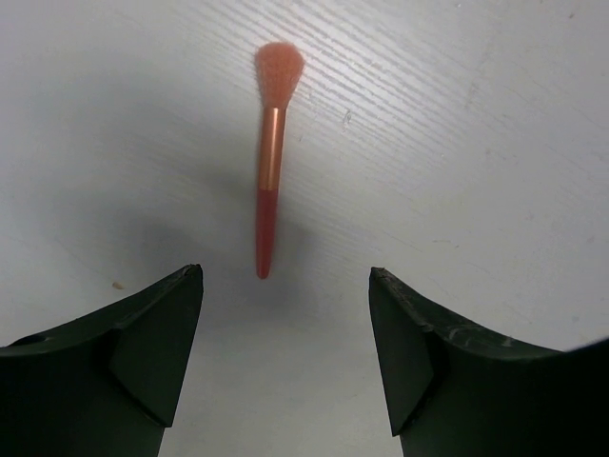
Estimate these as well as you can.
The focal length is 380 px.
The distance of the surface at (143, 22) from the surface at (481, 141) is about 17.5 centimetres.
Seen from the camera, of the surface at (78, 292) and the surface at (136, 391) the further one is the surface at (78, 292).
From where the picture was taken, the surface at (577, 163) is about 20.5 centimetres away.
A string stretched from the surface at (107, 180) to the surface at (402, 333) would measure 16.0 centimetres.
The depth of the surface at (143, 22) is 16.6 centimetres.
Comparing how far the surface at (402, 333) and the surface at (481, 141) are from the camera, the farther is the surface at (481, 141).
